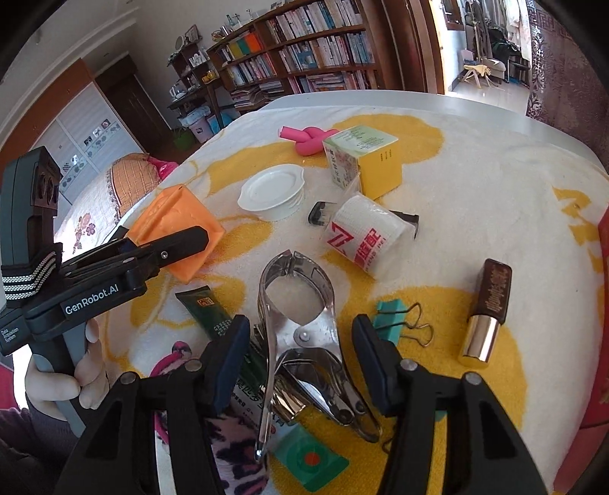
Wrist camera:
### Please tell me whether the bagged white roll at pixel [365, 240] or the green tube at pixel [213, 312] is farther from the camera. Answer in a sentence.
Comparing the bagged white roll at pixel [365, 240] with the green tube at pixel [213, 312], the object at greater depth is the green tube.

### Which of the two, the teal binder clip at pixel [396, 320] or the patterned pouch at pixel [236, 449], is further from the camera? Answer in a sentence.
Of the pair the teal binder clip at pixel [396, 320] and the patterned pouch at pixel [236, 449], the one farther out is the teal binder clip.

### camera to the spot at [268, 396] longer than camera to the spot at [172, 411]? Yes or no?
yes

### What's the distance to the brown lipstick at pixel [487, 308] from the camera position? Answer in cm. Answer in a sentence.
Looking through the camera, the brown lipstick at pixel [487, 308] is about 8.7 centimetres away.

### how far away is the teal tag at pixel [308, 457] from the camera in this shot
Answer in cm. Answer in a sentence.
From where the picture was taken, the teal tag at pixel [308, 457] is about 8.2 centimetres away.

